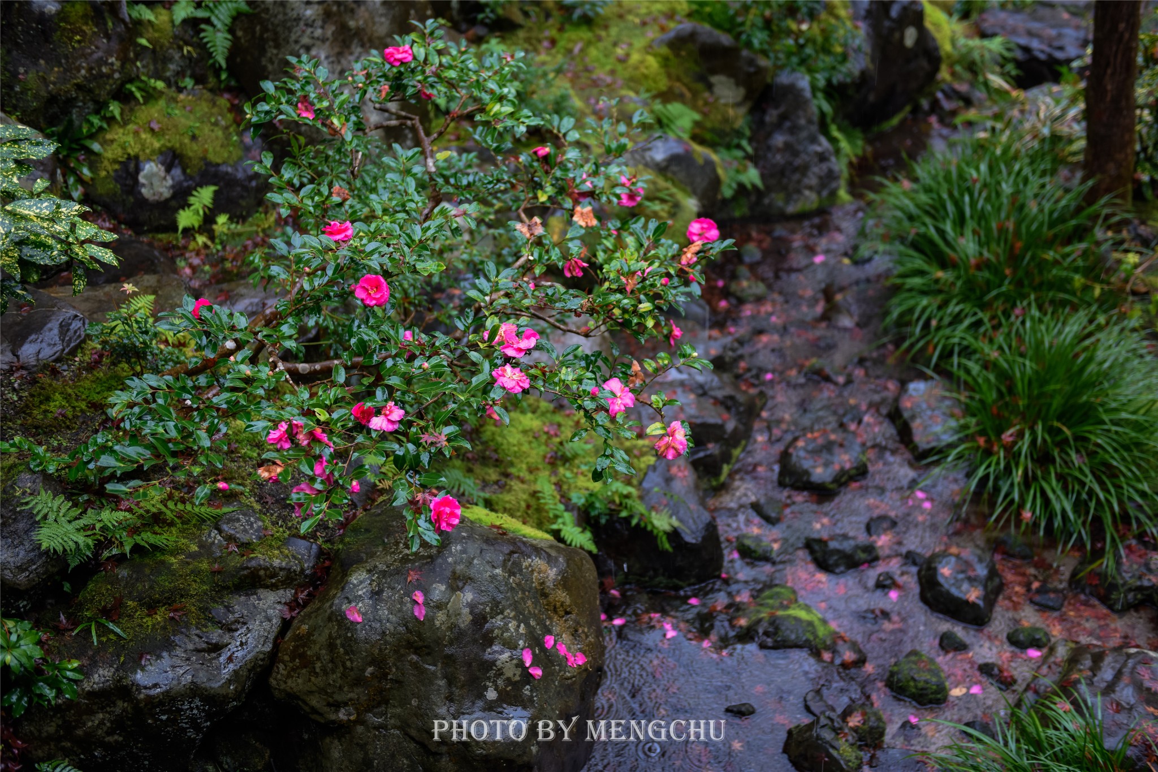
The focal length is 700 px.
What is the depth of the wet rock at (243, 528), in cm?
320.3
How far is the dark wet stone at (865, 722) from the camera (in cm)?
364.6
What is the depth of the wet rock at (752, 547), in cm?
468.0
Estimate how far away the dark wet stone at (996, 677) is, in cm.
391.2
